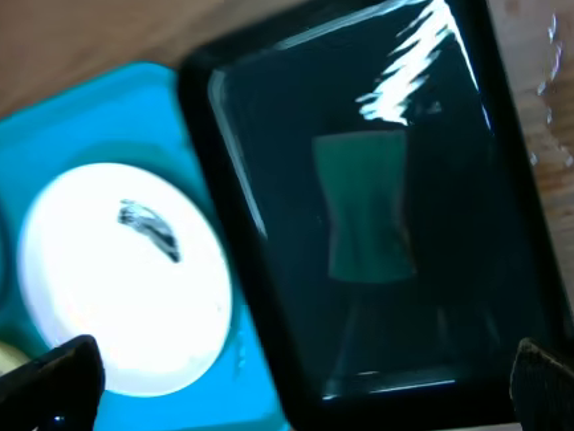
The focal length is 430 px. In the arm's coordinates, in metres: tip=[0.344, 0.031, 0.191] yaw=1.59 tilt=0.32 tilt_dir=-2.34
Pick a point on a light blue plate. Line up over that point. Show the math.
Light blue plate: at (113, 122)
Spot straight below the gripper: (376, 198)
Gap right in the image ≈ -0.201 m
Gap up in the image ≈ 0.048 m
Image right, in the arm's axes = (cos(yaw), sin(yaw)) = (cos(1.59), sin(1.59)) = (-0.019, 1.000)
Image up, in the arm's axes = (-sin(yaw), cos(yaw)) = (-1.000, -0.019)
Move = gap right × image right + gap up × image up = -0.201 × (-0.019, 1.000) + 0.048 × (-1.000, -0.019) = (-0.044, -0.202) m
Target = tip + move = (0.344, 0.031) + (-0.044, -0.202) = (0.300, -0.171) m
Distance to move = √((-0.044)² + (-0.202)²) = 0.207 m
Lined up to begin with (within 0.02 m)? 0.207 ≥ 0.02, so no
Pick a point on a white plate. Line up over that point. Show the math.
White plate: at (106, 288)
Spot straight below the gripper: (376, 198)
Gap right in the image ≈ -0.217 m
Gap up in the image ≈ -0.086 m
Image right, in the arm's axes = (cos(yaw), sin(yaw)) = (cos(1.59), sin(1.59)) = (-0.019, 1.000)
Image up, in the arm's axes = (-sin(yaw), cos(yaw)) = (-1.000, -0.019)
Move = gap right × image right + gap up × image up = -0.217 × (-0.019, 1.000) + (-0.086) × (-1.000, -0.019) = (0.090, -0.215) m
Target = tip + move = (0.344, 0.031) + (0.090, -0.215) = (0.434, -0.184) m
Distance to move = √(0.090² + (-0.215)²) = 0.233 m
Lined up to begin with (within 0.02 m)? 0.233 ≥ 0.02, so no
